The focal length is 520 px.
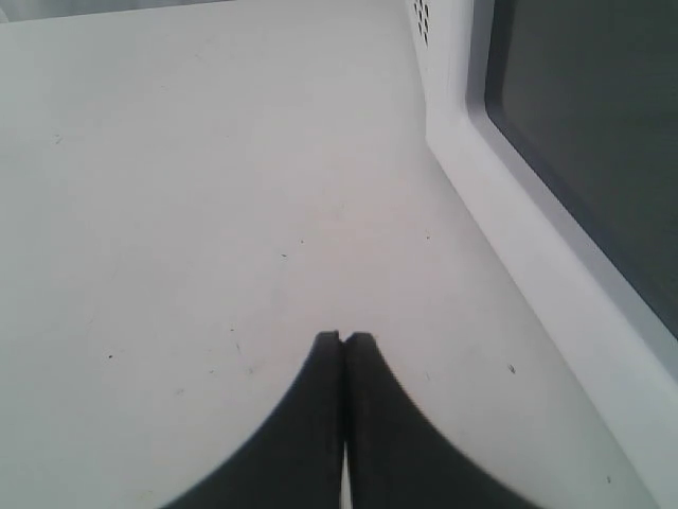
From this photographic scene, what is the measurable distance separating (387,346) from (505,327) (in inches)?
2.41

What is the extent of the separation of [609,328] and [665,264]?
0.107ft

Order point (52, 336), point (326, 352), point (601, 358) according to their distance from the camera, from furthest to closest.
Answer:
1. point (52, 336)
2. point (601, 358)
3. point (326, 352)

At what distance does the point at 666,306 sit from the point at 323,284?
0.549ft

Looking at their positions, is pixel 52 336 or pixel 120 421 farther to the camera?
pixel 52 336

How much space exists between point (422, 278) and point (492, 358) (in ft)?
0.201

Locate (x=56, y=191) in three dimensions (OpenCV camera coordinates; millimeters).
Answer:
(-207, -29, 388)

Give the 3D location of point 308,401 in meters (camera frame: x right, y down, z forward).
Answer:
(-0.005, 0.028, 0.086)

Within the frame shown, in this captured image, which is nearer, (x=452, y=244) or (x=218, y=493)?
(x=218, y=493)

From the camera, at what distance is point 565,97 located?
218 mm

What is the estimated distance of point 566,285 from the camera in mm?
223

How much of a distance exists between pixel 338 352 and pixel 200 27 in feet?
2.031

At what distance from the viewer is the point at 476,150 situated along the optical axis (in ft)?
0.926

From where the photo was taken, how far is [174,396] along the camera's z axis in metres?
0.250

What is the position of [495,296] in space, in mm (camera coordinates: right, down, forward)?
(85, 35, 282)

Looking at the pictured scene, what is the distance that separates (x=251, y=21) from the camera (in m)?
0.636

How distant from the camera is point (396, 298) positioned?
0.937 feet

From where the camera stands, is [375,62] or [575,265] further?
[375,62]

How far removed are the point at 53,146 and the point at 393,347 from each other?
344 millimetres

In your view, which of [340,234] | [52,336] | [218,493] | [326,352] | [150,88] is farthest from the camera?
[150,88]

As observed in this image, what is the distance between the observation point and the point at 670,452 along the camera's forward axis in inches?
7.15

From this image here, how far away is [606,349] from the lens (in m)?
0.206

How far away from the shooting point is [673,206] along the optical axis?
172 mm
